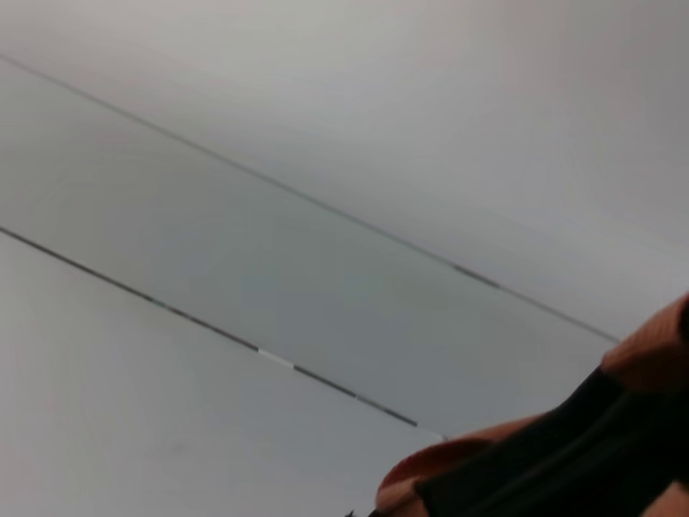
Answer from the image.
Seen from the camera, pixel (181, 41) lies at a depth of 53.2 cm.
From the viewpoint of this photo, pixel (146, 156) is 68.1 cm away.
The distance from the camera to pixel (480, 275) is 62.5 cm.
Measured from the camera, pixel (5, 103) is 70.6 cm away.
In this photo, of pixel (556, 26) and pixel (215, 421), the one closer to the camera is pixel (556, 26).
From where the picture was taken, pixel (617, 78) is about 41.7 cm away.
